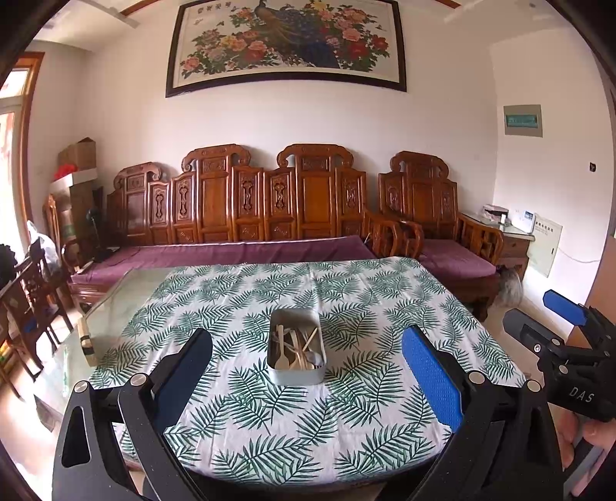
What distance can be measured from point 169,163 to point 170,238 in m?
0.574

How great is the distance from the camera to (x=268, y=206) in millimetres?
1550

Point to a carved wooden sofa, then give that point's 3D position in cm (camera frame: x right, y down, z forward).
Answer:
[250,200], at (-38.8, -41.8, 153.6)

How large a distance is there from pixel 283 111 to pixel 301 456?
1.755 meters

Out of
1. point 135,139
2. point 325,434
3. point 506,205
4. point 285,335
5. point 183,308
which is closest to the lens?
point 325,434

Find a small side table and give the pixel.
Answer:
(511, 239)

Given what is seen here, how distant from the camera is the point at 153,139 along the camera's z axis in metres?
1.355

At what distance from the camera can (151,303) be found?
0.687 metres

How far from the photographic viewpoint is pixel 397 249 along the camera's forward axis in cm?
108.9

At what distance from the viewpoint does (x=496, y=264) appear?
3.945 ft

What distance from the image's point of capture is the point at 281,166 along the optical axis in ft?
4.946

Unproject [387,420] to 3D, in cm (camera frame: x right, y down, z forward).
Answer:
(15.2, 30.0, 35.9)

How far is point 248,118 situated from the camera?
4.562 ft

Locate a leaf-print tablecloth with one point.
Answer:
(268, 416)

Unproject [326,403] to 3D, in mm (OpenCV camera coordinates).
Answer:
(36, 277, 407)

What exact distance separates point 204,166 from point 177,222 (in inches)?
17.62

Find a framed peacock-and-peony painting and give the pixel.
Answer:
[286,43]

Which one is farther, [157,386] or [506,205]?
[506,205]

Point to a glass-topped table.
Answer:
(126, 301)

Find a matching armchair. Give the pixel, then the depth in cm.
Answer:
(427, 216), 161.6 cm

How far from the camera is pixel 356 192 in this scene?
5.135ft

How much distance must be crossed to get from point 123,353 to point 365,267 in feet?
2.990

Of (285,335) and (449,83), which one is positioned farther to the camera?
(449,83)
